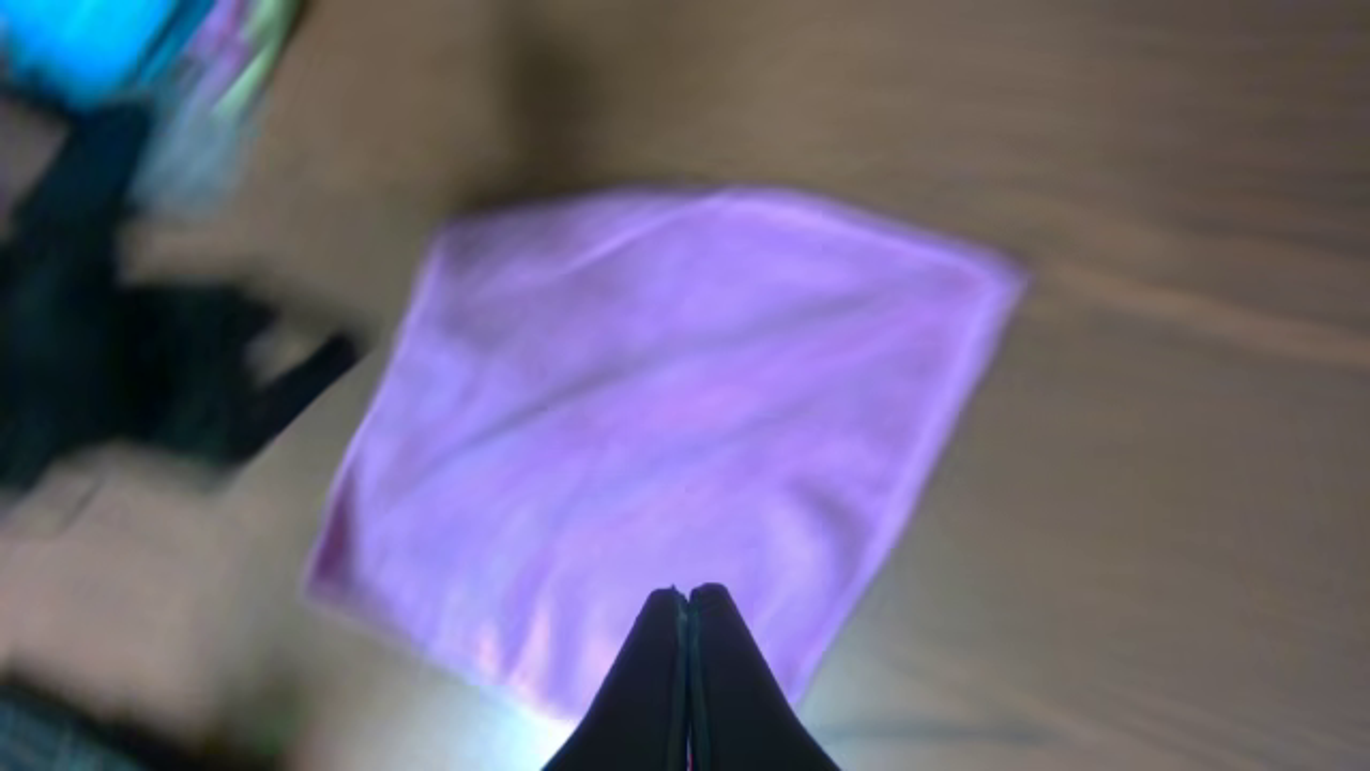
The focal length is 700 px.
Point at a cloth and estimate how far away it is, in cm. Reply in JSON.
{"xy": [688, 365], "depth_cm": 35.1}
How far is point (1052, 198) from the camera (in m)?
0.303
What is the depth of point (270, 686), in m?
0.429
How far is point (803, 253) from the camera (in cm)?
33.4
